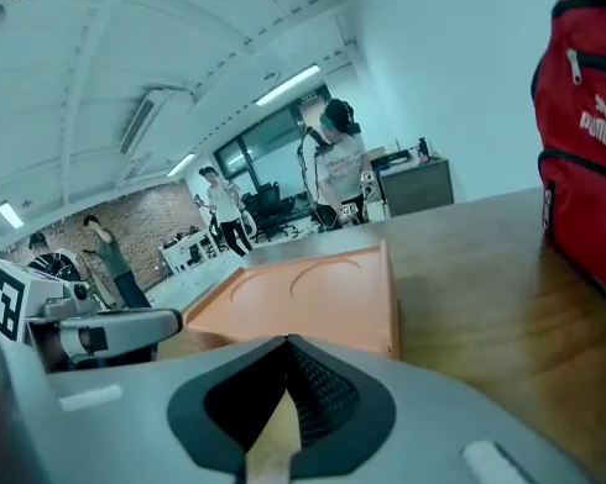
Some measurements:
camera proximity the surface at (221, 257) vs the surface at (370, 288) ... The surface at (370, 288)
range to the surface at (156, 151) ... 10 feet
depth at the surface at (268, 83) ... 9 feet
